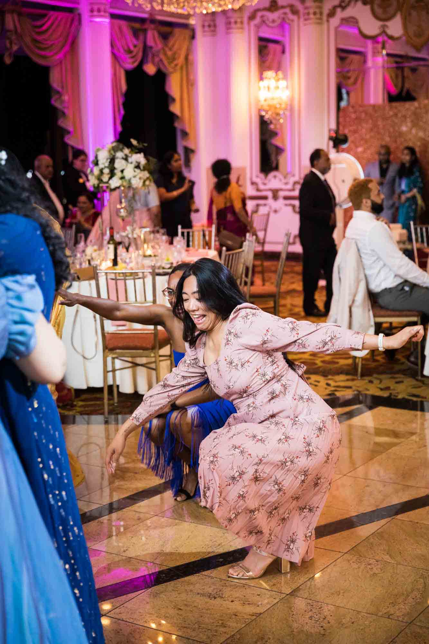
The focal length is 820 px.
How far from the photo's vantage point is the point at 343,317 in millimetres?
5441

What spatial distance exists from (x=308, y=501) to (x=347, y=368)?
332 cm

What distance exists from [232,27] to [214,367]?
9794mm

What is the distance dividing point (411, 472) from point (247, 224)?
4.83m

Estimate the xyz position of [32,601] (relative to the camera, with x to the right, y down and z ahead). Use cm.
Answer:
(-34, 53, 154)

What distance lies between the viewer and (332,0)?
1109cm

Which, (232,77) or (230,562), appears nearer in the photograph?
(230,562)

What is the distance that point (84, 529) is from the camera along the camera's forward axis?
3.24m

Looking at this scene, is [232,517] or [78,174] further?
[78,174]

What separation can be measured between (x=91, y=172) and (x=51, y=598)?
4.90 meters

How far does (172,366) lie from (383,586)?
2.73 meters

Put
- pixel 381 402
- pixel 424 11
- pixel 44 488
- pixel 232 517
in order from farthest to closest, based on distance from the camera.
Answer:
1. pixel 424 11
2. pixel 381 402
3. pixel 232 517
4. pixel 44 488

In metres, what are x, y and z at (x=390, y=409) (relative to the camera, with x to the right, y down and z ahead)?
(1.04, 0.52, 4.84)

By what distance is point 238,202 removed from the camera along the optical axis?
821 cm

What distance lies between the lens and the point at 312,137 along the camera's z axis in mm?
11461

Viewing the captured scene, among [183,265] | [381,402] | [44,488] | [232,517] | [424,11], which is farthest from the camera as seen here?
[424,11]

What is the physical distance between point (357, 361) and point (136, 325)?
65.7 inches

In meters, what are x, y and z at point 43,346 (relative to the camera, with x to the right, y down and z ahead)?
(-0.32, 0.05, 1.53)

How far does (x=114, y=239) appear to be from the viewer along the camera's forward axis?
6004mm

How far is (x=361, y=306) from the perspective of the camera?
544 cm

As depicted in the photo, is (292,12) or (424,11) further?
(292,12)

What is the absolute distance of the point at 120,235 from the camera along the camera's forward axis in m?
6.00

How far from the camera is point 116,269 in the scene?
5441 mm
